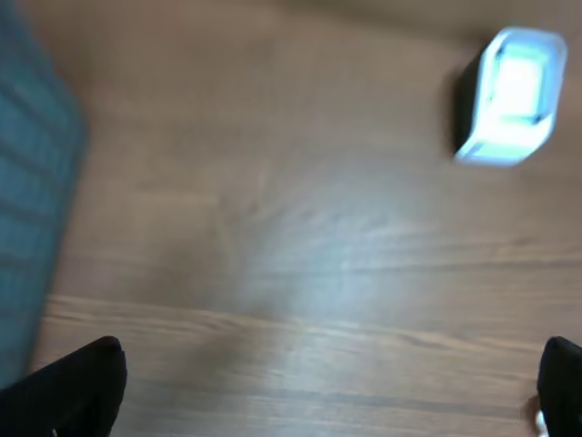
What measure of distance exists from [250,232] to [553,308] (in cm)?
37.4

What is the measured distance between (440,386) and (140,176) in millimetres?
402

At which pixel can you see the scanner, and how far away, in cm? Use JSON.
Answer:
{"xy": [517, 83], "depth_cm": 41.3}

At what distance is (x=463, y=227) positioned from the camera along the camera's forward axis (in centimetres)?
45.9

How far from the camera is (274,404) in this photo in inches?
16.02

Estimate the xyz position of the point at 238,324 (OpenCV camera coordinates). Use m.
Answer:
(-0.054, 0.111, 0.419)

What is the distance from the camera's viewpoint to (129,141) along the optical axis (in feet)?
1.47

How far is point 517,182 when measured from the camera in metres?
0.48

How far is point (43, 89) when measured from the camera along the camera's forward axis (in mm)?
324

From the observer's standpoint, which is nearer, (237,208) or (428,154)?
(237,208)

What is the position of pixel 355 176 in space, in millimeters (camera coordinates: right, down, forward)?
(77, -49, 461)

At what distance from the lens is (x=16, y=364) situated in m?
0.35

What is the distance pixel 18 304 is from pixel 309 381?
272mm

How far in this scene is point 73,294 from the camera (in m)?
0.41

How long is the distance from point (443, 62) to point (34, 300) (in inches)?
20.66

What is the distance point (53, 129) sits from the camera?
34.8 cm

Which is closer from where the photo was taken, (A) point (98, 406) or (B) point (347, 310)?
(A) point (98, 406)
